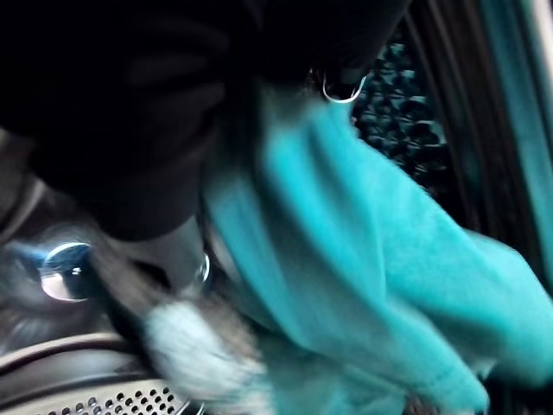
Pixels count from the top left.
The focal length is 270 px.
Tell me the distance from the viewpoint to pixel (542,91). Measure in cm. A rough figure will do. 13 cm.
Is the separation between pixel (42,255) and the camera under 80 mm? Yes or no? No.
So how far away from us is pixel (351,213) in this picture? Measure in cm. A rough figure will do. 8 cm.
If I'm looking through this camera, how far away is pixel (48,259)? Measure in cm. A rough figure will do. 14 cm.
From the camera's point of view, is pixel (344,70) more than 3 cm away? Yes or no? Yes.
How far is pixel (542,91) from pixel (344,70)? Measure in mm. 127 mm.
